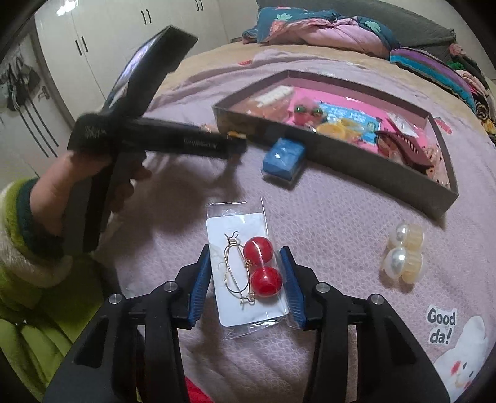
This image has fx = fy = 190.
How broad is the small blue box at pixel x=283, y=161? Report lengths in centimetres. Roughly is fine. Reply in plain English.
To grasp the small blue box at pixel x=283, y=161, the gripper must open about 3 centimetres.
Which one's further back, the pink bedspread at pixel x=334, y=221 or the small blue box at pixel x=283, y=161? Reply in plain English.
Of the pink bedspread at pixel x=334, y=221 and the small blue box at pixel x=283, y=161, the one sitting further away is the small blue box.
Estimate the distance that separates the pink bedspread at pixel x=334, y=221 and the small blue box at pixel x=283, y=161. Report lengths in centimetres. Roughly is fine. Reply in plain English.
Going straight from the pink bedspread at pixel x=334, y=221 to the small blue box at pixel x=283, y=161 covers 7 centimetres.
